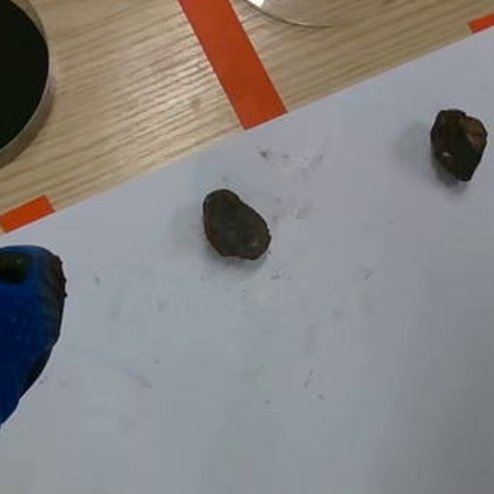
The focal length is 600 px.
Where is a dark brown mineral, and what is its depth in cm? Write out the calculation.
Location: (237, 233)
Endpoints: (203, 199), (260, 256)
Apparent size = sqrt((260 - 203)**2 + (256 - 199)**2) = 81 px
Real size ~ 3.0 cm
Distance = focal length * real size / apparent size = 600 * 3.0 / 81 = 22.2 cm
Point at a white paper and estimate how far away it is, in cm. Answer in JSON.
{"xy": [331, 434], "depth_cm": 22.6}
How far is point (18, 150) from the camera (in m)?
0.226
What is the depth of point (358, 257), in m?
0.240
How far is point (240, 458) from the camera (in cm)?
22.0
